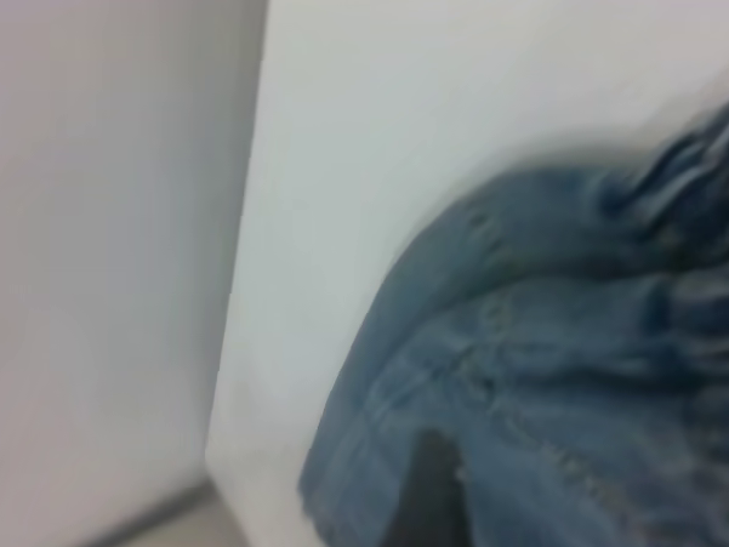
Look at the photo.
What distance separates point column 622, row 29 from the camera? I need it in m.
0.166 m
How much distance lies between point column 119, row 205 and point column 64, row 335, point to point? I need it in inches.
5.5 in
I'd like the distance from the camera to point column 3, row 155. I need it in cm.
39.7 cm
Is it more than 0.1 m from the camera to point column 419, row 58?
yes
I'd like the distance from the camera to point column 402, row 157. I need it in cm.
25.7 cm
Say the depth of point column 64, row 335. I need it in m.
0.543 m
